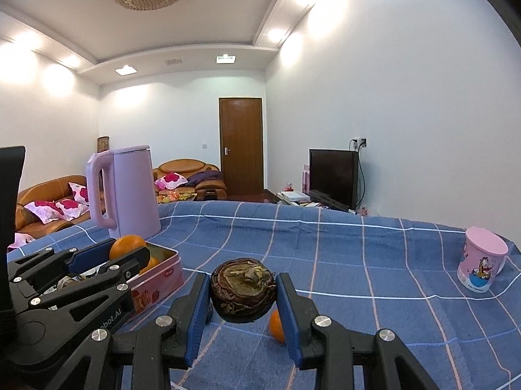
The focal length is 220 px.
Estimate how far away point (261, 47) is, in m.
2.823
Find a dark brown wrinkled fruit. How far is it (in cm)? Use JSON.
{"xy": [243, 289], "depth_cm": 10.7}
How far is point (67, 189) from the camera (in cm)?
239.1
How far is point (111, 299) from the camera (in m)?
0.095
